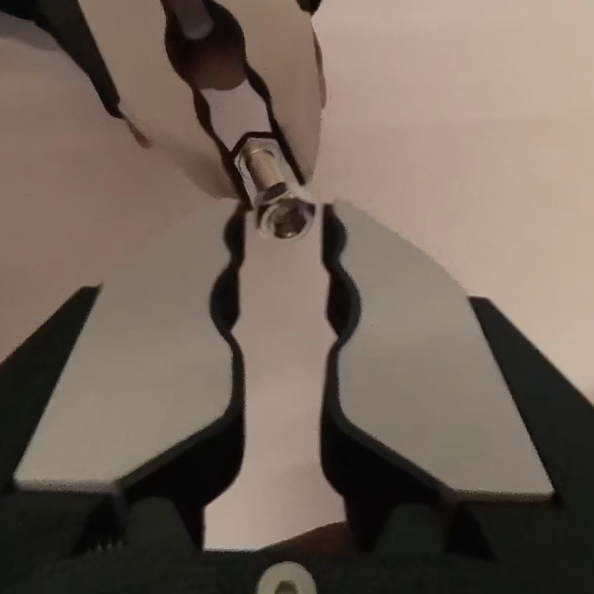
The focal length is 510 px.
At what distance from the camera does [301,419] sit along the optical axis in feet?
0.915

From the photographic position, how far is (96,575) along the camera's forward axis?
2.08 inches

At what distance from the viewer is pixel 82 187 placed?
0.867ft

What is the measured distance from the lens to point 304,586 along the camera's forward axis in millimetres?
54

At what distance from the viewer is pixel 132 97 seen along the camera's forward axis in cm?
16.1

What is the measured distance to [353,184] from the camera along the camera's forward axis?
1.004ft

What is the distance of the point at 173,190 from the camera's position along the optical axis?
0.277 m

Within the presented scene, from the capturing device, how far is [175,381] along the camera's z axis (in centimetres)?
7.6
